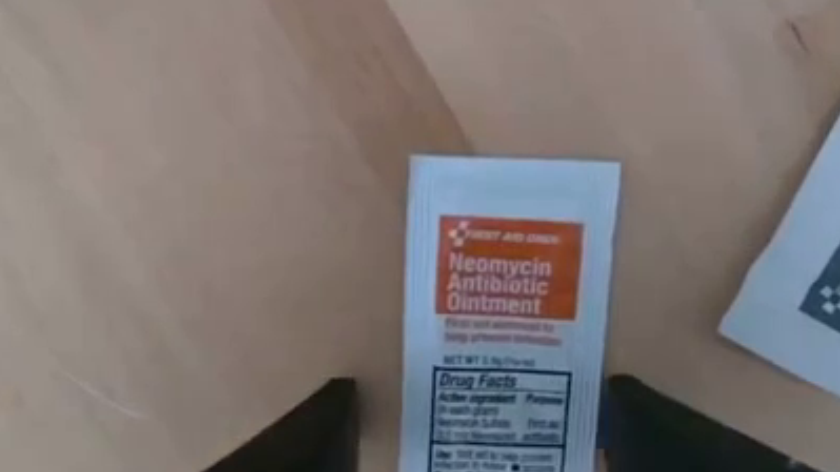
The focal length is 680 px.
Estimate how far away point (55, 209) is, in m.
0.104
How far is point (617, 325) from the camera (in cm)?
10.5
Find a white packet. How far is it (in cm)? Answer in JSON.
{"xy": [510, 237], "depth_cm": 10.3}
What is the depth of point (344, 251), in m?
0.104
